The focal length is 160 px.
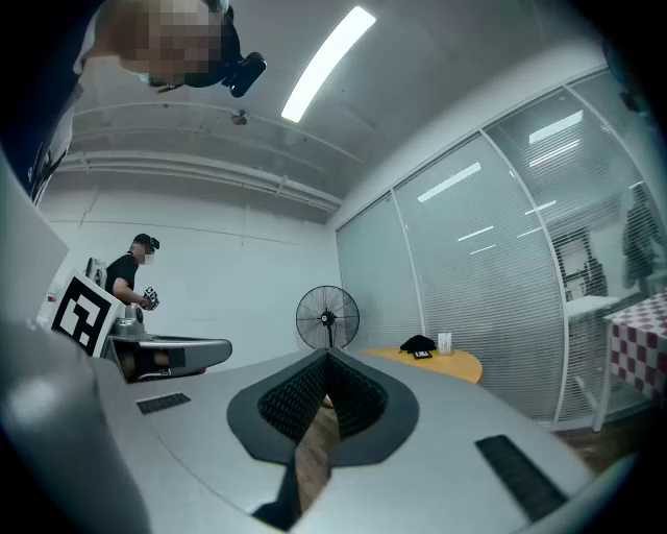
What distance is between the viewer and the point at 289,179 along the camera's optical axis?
1.701 metres

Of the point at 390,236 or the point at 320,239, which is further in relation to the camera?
the point at 320,239

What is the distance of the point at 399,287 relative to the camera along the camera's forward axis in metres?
1.422

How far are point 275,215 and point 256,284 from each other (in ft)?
3.355

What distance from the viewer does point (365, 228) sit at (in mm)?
1845

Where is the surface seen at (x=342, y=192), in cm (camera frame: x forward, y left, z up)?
(225.0, -15.1, 121.6)

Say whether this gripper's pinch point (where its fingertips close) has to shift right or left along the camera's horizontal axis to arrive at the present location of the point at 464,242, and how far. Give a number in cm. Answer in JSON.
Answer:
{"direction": "right", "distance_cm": 99.6}

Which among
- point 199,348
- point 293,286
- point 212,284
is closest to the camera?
point 199,348

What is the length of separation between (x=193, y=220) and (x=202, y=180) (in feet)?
2.160

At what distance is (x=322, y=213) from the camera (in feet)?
8.515

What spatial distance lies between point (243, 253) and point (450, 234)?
2.098 meters

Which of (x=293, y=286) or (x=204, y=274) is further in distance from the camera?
(x=293, y=286)

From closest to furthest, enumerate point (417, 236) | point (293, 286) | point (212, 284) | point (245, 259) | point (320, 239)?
point (417, 236), point (212, 284), point (245, 259), point (293, 286), point (320, 239)

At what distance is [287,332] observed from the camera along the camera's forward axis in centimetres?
174.2

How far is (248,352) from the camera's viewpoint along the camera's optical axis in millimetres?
1453

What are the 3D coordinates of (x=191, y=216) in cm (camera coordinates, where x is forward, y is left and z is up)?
(145.4, 168.8, 66.7)

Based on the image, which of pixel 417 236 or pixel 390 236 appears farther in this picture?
pixel 390 236

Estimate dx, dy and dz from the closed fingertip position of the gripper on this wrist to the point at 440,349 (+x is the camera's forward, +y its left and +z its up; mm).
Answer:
(717, -688, -439)

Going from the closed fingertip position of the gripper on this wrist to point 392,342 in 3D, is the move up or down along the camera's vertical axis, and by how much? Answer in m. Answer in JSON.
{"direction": "down", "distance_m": 0.637}

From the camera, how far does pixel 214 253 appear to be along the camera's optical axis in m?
1.529

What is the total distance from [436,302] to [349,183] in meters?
1.938

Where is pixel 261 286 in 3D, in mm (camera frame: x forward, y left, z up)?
(1733, 828, -165)

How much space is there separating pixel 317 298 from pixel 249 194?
1736mm

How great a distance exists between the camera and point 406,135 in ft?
4.393

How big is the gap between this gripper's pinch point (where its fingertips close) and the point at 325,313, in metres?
1.660

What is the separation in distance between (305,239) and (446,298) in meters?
1.879

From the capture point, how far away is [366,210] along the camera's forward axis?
184.3 centimetres
